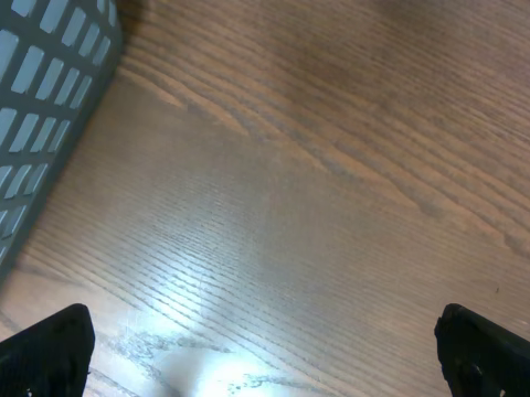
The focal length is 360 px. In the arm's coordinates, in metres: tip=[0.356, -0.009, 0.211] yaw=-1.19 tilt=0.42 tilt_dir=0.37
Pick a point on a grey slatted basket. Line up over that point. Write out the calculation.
Grey slatted basket: pixel (11, 60)
Going straight down, the gripper lands at: (257, 229)
Error right in the picture ≈ -0.124 m
Error up in the picture ≈ 0.099 m
Picture right, in the arm's axes = (cos(yaw), sin(yaw)) = (cos(-1.19), sin(-1.19)) = (0.372, -0.928)
Picture up, in the arm's axes = (-sin(yaw), cos(yaw)) = (0.928, 0.372)
Move = error right × picture right + error up × picture up = -0.124 × (0.372, -0.928) + 0.099 × (0.928, 0.372) = (0.046, 0.152) m
New position = tip + move = (0.356, -0.009) + (0.046, 0.152) = (0.402, 0.143) m
Distance to move = √(0.046² + 0.152²) = 0.159 m
Already lined up (within 0.02 m)? 0.159 ≥ 0.02, so no
